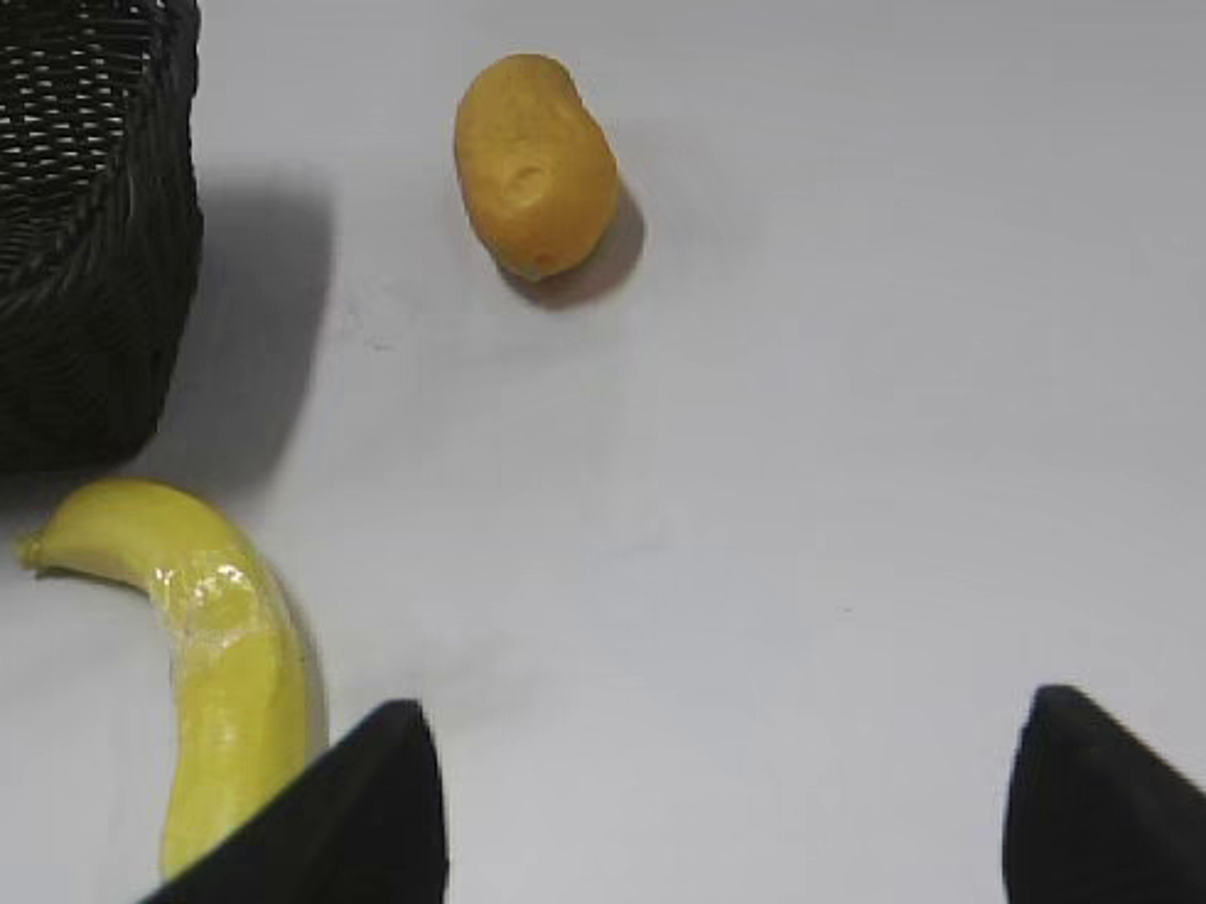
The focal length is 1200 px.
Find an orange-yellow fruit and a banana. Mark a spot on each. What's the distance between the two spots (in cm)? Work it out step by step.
Orange-yellow fruit: at (536, 163), depth ~ 44.0 cm
Banana: at (210, 689), depth ~ 34.1 cm
Gap in the image plane ~ 19.5 cm
Depth gap = 44.0 - 34.1 = 9.9 cm
Straight-line distance = sqrt(gap in the image plane**2 + depth gap**2) = sqrt(19.5**2 + 9.9**2) = 21.9 cm
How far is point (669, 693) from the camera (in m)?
0.362
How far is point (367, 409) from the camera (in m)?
0.441
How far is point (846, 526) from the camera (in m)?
0.390
